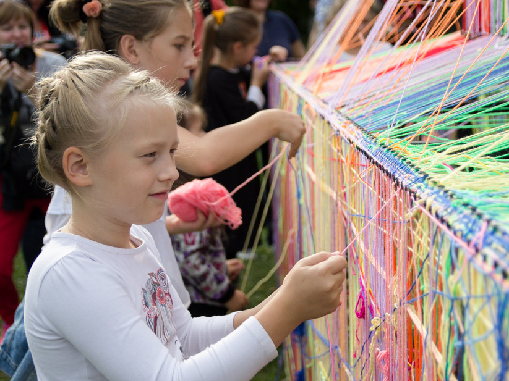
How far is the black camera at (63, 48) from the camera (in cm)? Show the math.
Endpoints: (54, 36), (69, 58)
Physical size ≈ 13.2 cm
Size in the image = √((69 - 54)² + (58 - 36)²) = 27 px
Focal length ≈ 650 px
Depth = focal length · physical size / size in the image = 650 · 13.2 / 27 = 317.8 cm
